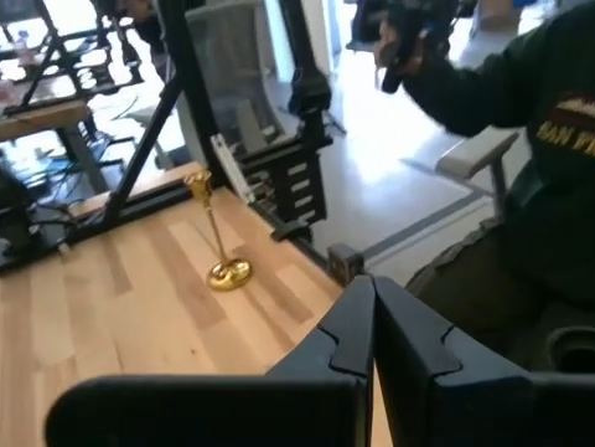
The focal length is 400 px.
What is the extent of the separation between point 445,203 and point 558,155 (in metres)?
1.745

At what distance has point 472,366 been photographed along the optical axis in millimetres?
58

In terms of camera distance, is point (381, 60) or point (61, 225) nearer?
point (381, 60)

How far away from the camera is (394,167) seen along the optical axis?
9.130 ft

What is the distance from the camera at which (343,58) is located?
173.56 inches

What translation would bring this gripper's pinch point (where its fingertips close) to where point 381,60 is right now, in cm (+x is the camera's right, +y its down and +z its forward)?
(9.9, -25.3, 45.7)

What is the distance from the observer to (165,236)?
0.742 metres

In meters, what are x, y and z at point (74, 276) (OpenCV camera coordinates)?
(-0.357, 0.086, 0.683)

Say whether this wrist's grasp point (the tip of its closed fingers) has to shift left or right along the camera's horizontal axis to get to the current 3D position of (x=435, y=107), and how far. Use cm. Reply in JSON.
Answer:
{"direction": "right", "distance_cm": 21.6}

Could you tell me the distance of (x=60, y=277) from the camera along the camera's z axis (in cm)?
68.8

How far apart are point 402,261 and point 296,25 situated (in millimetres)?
1314

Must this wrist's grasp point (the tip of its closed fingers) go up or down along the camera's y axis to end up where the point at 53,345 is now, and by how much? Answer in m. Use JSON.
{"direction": "down", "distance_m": 0.139}

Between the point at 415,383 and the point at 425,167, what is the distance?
2.801 m

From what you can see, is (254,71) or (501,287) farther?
(254,71)

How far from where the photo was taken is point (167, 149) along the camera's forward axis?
185.7 cm

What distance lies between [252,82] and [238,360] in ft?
4.927

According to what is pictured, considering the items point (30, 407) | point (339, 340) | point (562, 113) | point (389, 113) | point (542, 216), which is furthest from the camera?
point (389, 113)

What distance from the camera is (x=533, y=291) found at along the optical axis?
0.713m

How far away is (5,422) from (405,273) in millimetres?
1591

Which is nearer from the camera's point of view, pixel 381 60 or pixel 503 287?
pixel 381 60

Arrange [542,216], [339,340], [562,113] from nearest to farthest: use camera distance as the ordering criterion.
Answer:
[339,340]
[562,113]
[542,216]

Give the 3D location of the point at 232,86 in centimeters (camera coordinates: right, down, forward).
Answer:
(-26.5, -56.9, 170.8)

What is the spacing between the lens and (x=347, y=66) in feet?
14.368

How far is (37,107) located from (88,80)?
0.948 feet

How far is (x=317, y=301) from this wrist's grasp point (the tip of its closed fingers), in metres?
0.425

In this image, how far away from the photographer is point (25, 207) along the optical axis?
72.7cm

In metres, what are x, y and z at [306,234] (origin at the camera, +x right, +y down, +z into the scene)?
(0.018, 0.018, 0.670)
